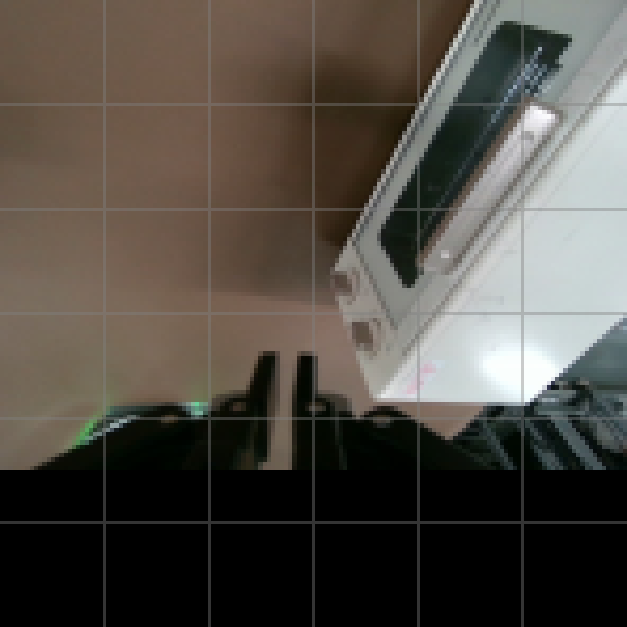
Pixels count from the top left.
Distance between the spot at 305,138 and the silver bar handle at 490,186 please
21.1 cm.

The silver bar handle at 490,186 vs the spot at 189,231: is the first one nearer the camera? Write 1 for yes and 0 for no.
1

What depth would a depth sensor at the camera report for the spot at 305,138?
41.0 cm.

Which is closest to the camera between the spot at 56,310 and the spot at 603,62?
The spot at 603,62.

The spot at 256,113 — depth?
38.4 cm.

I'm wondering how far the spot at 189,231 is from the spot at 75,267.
13.4 cm.

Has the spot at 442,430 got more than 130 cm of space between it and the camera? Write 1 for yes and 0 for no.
0

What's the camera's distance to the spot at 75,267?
43.8 cm.

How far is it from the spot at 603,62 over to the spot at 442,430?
87.5 cm.

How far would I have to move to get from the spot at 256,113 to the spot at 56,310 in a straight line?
33.9 cm.

